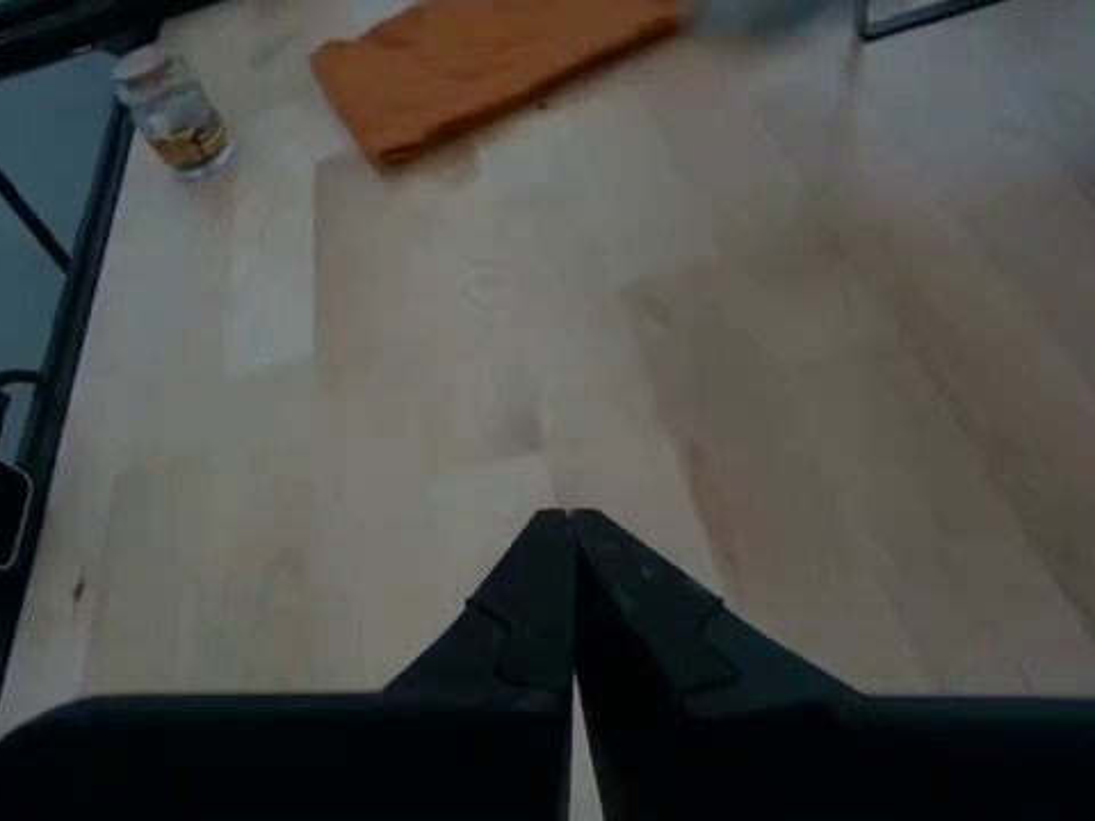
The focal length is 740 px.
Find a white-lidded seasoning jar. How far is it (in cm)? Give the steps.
Pixel: (160, 90)
Endpoints: (139, 132), (204, 93)
Span in the image = √((204 - 139)² + (132 - 93)²) = 76 px
Real span ≈ 4.0 cm
Depth = focal length · real span / span in the image = 740 · 4.0 / 76 = 38.9 cm
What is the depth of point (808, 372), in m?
0.258
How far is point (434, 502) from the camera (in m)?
0.262
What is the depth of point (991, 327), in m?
0.252
